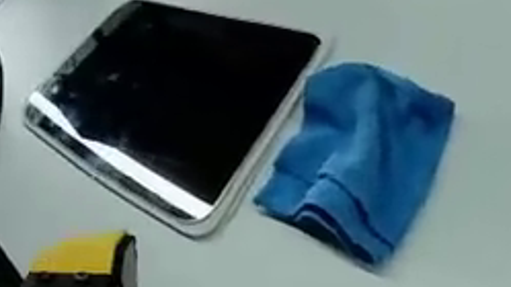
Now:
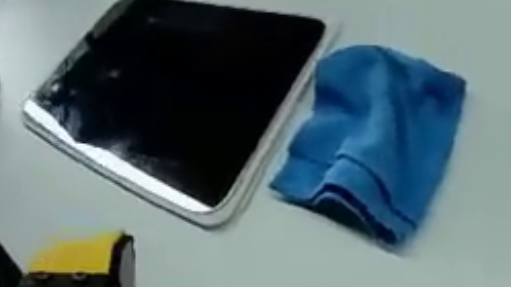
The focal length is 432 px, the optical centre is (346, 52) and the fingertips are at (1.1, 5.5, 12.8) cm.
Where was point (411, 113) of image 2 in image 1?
[396, 132]
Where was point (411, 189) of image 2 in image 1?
[392, 210]
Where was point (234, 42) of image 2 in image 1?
[236, 49]
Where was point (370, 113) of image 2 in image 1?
[356, 129]
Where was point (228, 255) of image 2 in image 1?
[215, 264]
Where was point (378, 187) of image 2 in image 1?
[356, 208]
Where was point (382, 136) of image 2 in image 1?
[366, 153]
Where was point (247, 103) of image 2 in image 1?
[244, 109]
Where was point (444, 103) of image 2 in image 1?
[431, 123]
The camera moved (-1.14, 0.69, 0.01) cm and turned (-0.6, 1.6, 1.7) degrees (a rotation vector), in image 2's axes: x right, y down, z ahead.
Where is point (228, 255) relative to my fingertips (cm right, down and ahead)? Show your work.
Match in image 1: (215, 264)
Lens distortion: too large to triangulate
Depth by eye ≈ 18.9 cm
Right of the camera ≈ -5.8 cm
Down from the camera ≈ 9.9 cm
From the fingertips = (right, down, depth) - fingertips = (-5.8, 9.9, 18.9) - (1.1, 5.5, 12.8) = (-6.9, 4.4, 6.1) cm
If I closed now, would that point be between the fingertips? no
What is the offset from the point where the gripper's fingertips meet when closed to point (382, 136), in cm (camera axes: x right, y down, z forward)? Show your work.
Match in image 1: (366, 153)
Lens distortion: small
With the camera's turn undone = (366, 153) rotated by (0.6, -1.6, -1.7) degrees = (357, 148)
Disparity in x = 357 - 382 = -25 px
Pixels from centre = 357 - 346 = 11 px
Depth = (focal length · move right - pixels from centre · move ahead) / disparity = (432 · (-1.14) - 11 · 0.01) / (-25) = (-492.48 - 0.11) / (-25) = -492.59 / (-25) = 19.7 cm
Right of the camera = (x - centre x) · depth / focal length = (382 - 346) · 19.7 / 432 = 1.6 cm
Down from the camera = (y - centre y) · depth / focal length = (136 - 52) · 19.7 / 432 = 3.8 cm
From the fingertips = (right, down, depth) - fingertips = (1.6, 3.8, 19.7) - (1.1, 5.5, 12.8) = (0.5, -1.7, 6.9) cm
If I closed now, would that point be between the fingertips? no
